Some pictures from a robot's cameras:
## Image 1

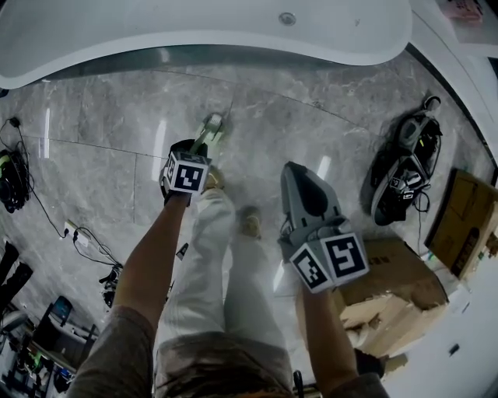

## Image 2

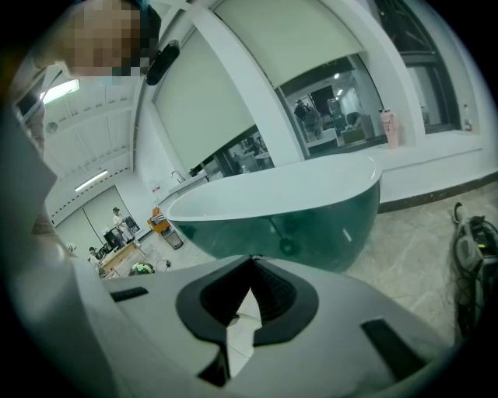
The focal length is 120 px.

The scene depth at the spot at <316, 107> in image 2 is 75.6 centimetres.
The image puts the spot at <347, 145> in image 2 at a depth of 78.0 centimetres.
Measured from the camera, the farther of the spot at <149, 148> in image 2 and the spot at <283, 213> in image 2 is the spot at <149, 148> in image 2.
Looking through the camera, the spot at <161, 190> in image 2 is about 226.1 centimetres away.
